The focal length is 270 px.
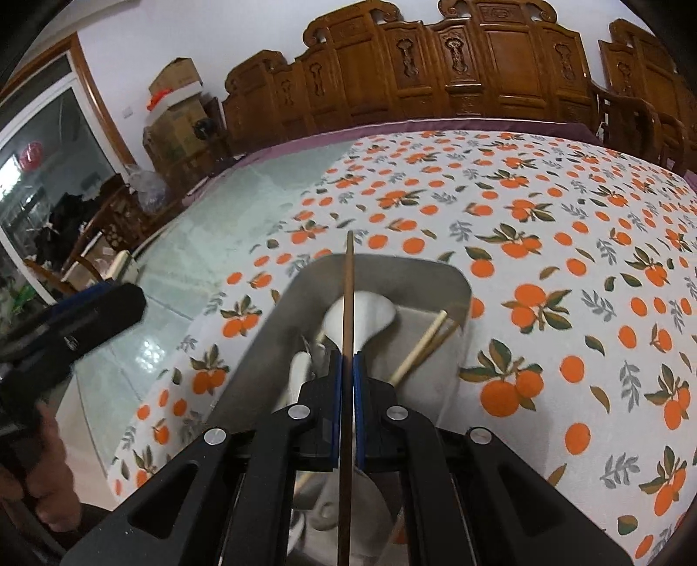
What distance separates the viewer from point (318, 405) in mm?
85

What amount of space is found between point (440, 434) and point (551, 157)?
1.556 ft

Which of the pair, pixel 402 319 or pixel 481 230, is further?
pixel 481 230

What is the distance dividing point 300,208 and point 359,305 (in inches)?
10.21

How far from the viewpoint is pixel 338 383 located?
9.5cm

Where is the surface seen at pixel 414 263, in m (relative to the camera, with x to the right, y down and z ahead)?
(0.044, -0.020, 0.168)

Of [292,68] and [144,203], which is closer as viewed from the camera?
[292,68]

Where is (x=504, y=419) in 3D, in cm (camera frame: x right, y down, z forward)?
(9.7, 7.7, 13.1)

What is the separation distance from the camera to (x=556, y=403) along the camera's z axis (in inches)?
4.78

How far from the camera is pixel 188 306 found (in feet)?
1.09

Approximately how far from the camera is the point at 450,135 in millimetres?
448

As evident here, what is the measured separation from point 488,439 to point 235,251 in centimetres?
40.1

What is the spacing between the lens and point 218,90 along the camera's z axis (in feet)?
4.43

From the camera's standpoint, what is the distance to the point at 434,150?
0.41 metres

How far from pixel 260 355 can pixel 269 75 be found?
1.68 metres

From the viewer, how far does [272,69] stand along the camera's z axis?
110.0 cm

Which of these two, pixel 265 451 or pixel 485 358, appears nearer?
pixel 265 451

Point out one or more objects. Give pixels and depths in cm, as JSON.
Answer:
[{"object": "white spoon", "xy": [366, 315], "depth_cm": 18.2}, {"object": "dark brown chopstick", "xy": [347, 296], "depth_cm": 14.2}, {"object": "tray", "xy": [270, 331], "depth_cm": 17.7}, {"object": "pale chopstick", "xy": [421, 348], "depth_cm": 17.5}]
